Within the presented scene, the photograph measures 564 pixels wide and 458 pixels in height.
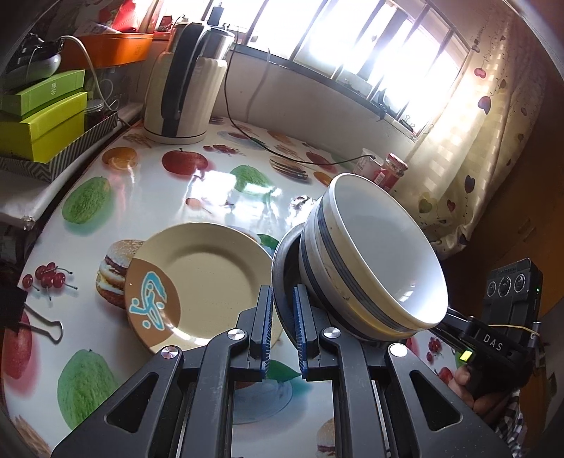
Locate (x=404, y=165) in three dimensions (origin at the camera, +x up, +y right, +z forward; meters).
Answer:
(0.184, 0.323, 0.474)

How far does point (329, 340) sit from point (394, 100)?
0.846 meters

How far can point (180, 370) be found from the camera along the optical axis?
5.8 centimetres

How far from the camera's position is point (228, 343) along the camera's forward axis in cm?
7.0

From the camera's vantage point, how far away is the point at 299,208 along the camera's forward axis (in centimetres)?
36.8

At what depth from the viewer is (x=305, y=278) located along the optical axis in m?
0.112

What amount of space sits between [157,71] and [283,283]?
414 millimetres

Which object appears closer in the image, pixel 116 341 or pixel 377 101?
pixel 116 341

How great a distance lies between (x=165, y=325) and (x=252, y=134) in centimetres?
50.5

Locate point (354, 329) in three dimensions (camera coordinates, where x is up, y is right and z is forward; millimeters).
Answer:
(-45, 35, 92)

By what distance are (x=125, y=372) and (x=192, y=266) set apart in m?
0.123

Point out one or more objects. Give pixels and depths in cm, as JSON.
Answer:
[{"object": "grey plate", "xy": [280, 267], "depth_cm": 12.1}, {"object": "kettle", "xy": [183, 81], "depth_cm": 22.9}]

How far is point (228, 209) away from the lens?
29.6 centimetres

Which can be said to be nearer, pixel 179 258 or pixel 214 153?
pixel 179 258

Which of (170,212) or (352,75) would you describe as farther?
(352,75)

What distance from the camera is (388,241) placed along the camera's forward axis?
0.502ft

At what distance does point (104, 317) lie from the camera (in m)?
0.138

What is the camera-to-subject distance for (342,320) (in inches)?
3.67
